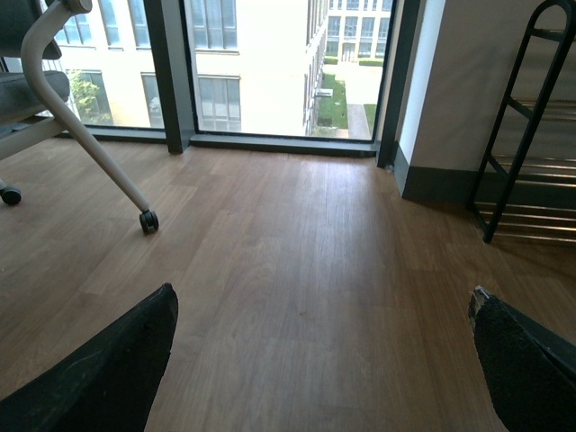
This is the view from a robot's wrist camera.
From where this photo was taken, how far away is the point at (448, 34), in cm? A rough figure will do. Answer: 92
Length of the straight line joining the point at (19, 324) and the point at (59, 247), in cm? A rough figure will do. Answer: 25
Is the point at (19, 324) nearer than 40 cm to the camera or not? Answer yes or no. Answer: no
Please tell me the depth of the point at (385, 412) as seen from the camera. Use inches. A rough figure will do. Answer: 22
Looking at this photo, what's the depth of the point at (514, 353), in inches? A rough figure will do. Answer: 3
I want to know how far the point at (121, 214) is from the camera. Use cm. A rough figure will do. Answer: 104
